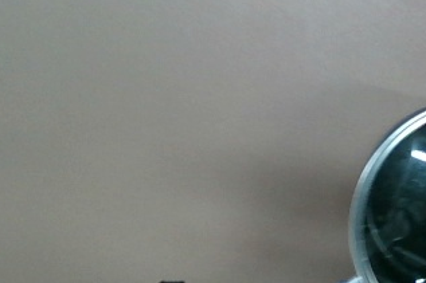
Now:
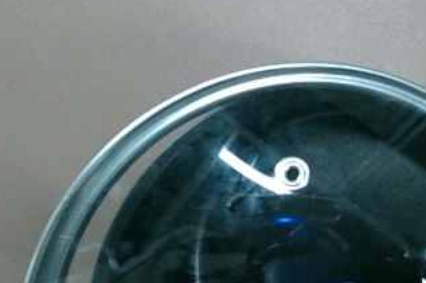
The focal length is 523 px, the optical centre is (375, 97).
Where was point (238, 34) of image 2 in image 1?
[349, 82]
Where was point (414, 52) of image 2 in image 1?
out of view
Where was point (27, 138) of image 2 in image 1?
[244, 184]
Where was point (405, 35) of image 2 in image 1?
out of view
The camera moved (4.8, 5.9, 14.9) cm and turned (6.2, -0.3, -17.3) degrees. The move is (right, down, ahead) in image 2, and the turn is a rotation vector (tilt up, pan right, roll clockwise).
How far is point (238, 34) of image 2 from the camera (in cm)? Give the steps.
Same point in image 1: (349, 82)
Lens distortion: small
Without the rotation = (349, 82) rotated by (-6.2, 0.3, 17.3) degrees = (349, 131)
Disparity in x = 349 - 238 = 111 px
Pixels from centre = 349 - 375 = -26 px
Depth = (focal length * move right - pixels from centre * move ahead) / disparity = (523 * 4.8 - (-26) * 14.9) / 111 = (2510.4 - (-387.4)) / 111 = 2897.8 / 111 = 26.1 cm
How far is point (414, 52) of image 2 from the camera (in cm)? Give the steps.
Same point in image 1: out of view, so can't triangulate
Depth by eye ≈ 26.2 cm
